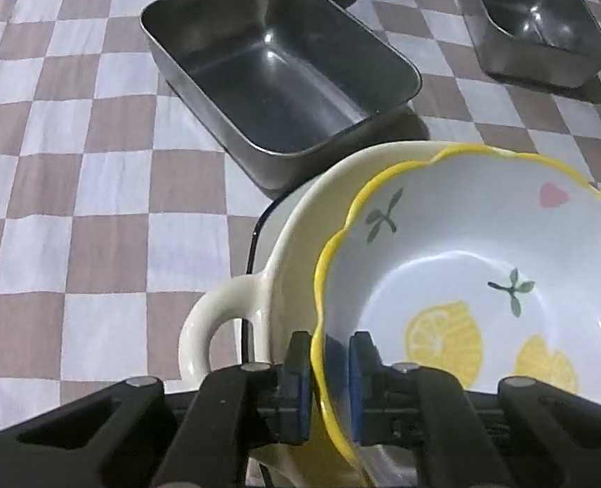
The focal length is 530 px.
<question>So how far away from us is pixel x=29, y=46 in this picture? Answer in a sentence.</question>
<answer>Looking through the camera, pixel x=29, y=46 is about 299 mm away.</answer>
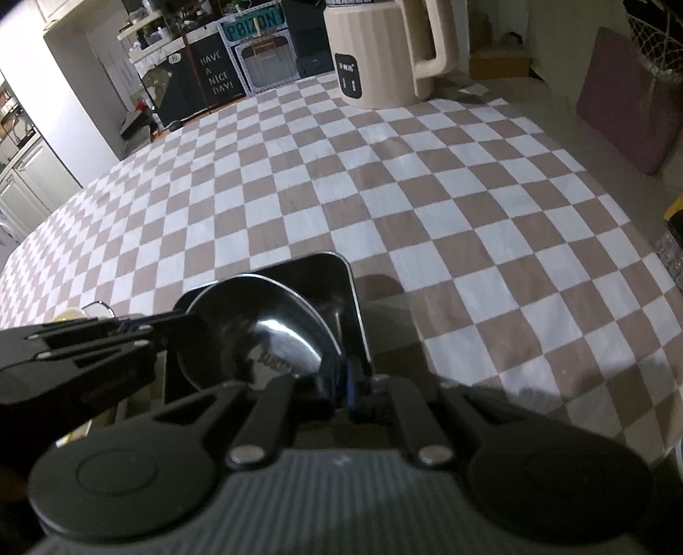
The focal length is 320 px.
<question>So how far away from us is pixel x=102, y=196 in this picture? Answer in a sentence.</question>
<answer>Looking through the camera, pixel x=102, y=196 is about 465 mm away.</answer>
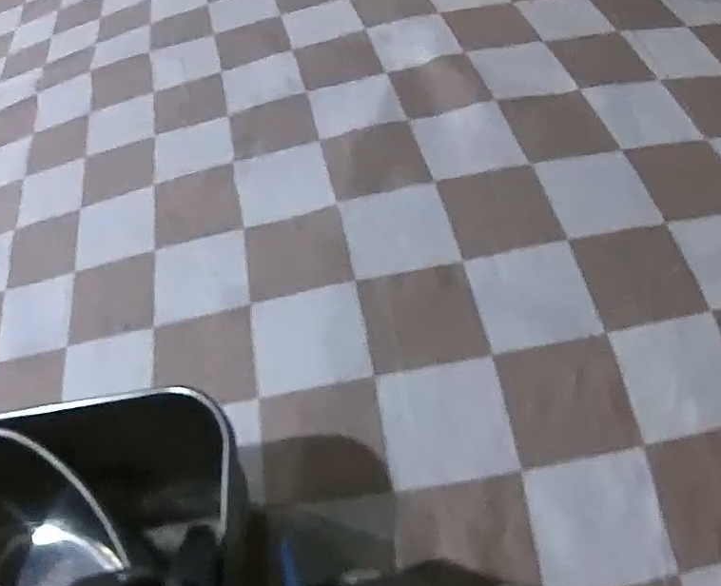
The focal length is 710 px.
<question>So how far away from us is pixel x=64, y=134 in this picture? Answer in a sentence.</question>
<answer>Looking through the camera, pixel x=64, y=134 is about 360 mm away.</answer>
